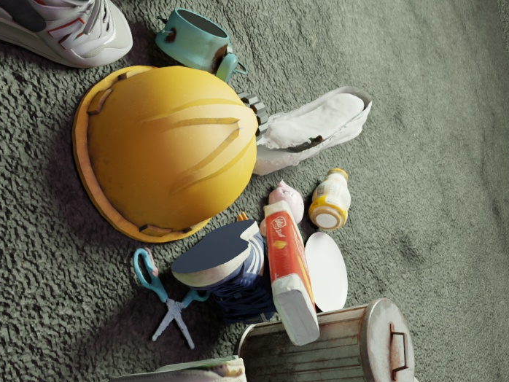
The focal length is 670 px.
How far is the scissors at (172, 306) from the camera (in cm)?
77.6
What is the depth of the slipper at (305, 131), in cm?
99.5
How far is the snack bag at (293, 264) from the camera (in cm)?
82.7
